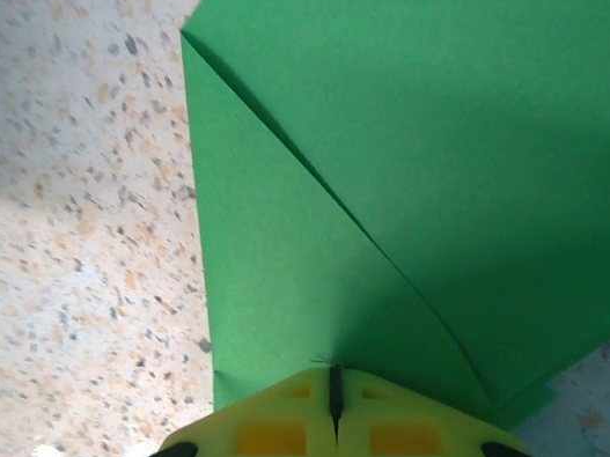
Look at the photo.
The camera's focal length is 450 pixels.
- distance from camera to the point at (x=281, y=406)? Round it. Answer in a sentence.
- Along the camera's viewing axis, the point at (x=281, y=406) is 3 inches out.
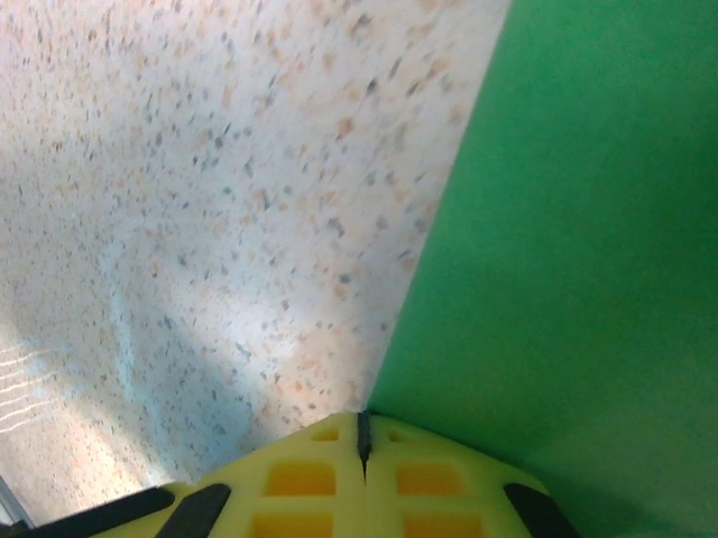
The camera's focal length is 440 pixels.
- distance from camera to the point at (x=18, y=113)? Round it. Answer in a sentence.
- Along the camera's viewing axis, the point at (x=18, y=113) is 8 inches out.
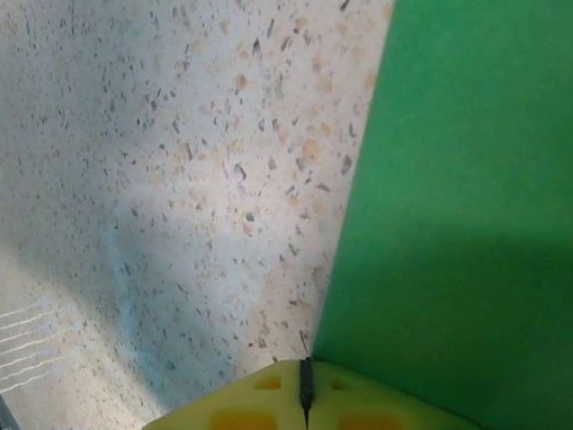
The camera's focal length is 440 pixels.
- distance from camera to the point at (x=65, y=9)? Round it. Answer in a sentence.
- Along the camera's viewing axis, the point at (x=65, y=9) is 6 inches out.
